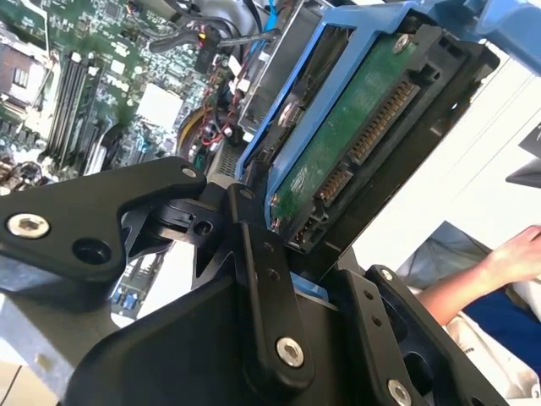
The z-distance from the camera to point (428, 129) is 3.4 in.
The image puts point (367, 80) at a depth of 3.9 in.
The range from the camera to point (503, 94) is 17.2 in.
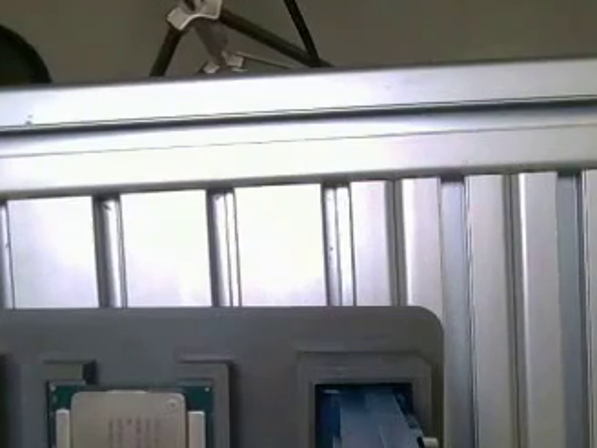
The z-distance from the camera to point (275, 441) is 9.2 in.
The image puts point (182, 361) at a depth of 9.3 in.
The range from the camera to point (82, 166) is 10.0 in.
